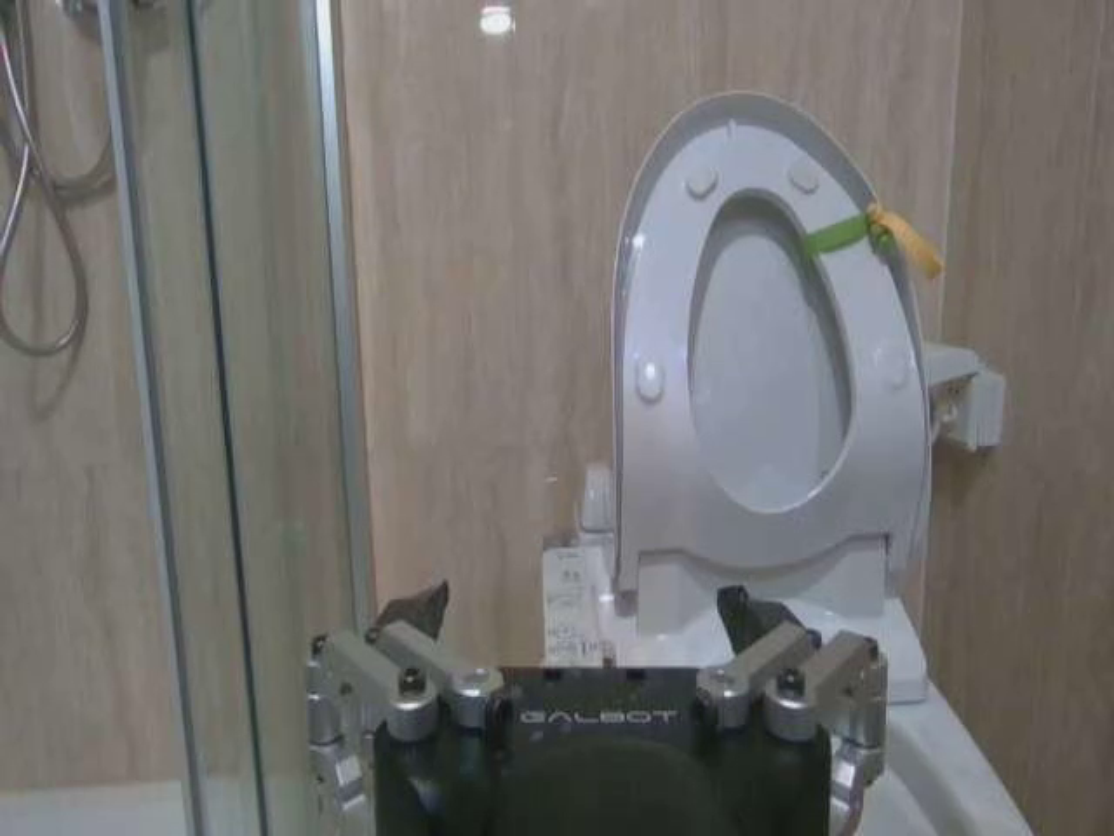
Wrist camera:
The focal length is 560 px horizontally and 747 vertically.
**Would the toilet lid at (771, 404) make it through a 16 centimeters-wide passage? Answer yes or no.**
No.

